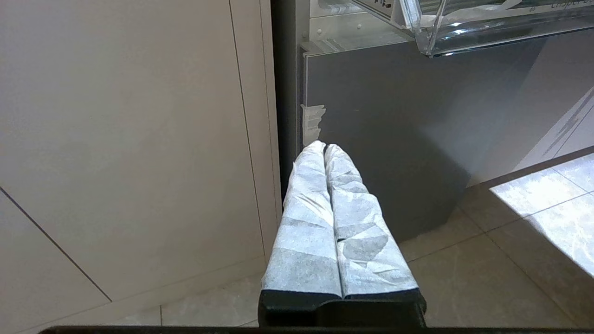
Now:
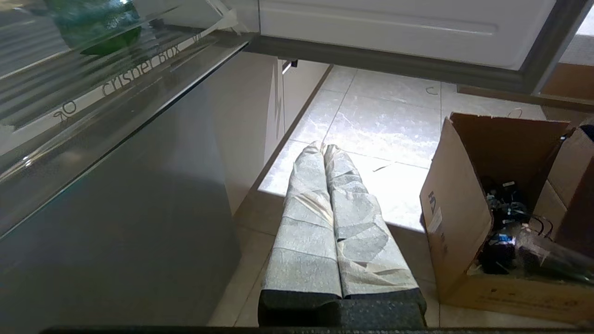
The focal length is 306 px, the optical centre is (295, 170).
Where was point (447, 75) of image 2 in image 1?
out of view
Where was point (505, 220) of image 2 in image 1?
out of view
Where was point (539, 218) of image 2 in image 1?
out of view
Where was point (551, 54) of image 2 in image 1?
out of view
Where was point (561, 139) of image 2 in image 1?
out of view
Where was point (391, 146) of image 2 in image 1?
hidden
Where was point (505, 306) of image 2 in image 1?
out of view
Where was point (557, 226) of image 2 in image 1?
out of view
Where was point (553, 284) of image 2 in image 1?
out of view
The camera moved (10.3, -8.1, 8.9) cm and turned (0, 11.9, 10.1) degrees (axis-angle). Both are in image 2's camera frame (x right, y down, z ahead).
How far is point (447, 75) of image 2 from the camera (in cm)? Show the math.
Same point in image 1: out of view, so can't triangulate
Estimated depth ~ 39.3 cm
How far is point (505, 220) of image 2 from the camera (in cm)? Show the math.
Same point in image 1: out of view, so can't triangulate
Estimated depth ~ 114.2 cm
